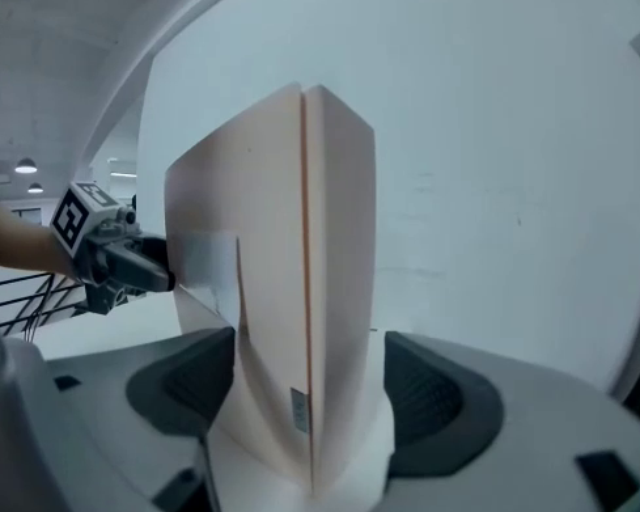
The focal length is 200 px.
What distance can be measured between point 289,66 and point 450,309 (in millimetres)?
761

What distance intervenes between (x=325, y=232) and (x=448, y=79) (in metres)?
0.529

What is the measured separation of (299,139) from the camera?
65 mm

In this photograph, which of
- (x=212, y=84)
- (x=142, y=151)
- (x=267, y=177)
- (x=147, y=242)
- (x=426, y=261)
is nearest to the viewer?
(x=267, y=177)

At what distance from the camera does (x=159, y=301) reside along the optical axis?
527mm

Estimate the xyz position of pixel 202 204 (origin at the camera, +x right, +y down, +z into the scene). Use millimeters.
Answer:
(-69, -29, 101)

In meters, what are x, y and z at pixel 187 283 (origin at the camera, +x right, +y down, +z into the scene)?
(-0.093, 0.021, 0.123)

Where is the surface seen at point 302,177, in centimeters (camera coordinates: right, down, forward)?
(-0.6, -2.8, 6.7)

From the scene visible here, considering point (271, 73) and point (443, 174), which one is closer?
point (443, 174)

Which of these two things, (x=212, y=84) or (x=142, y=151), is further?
(x=142, y=151)

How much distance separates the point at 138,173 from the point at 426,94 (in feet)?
4.496

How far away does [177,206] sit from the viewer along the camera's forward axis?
117mm

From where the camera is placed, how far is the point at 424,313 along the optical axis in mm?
422

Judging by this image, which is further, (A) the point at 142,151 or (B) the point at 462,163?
(A) the point at 142,151

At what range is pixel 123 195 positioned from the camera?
3.282m

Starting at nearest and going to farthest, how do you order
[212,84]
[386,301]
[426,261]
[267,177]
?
[267,177]
[426,261]
[386,301]
[212,84]

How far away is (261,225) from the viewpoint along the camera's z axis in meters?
0.083

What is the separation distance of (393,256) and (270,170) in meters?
0.398

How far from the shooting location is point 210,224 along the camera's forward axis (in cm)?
10.0

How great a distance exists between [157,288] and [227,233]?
0.467 ft

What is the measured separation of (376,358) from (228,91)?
882 mm

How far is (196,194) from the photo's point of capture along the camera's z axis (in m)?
0.103

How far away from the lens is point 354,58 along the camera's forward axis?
0.355 meters
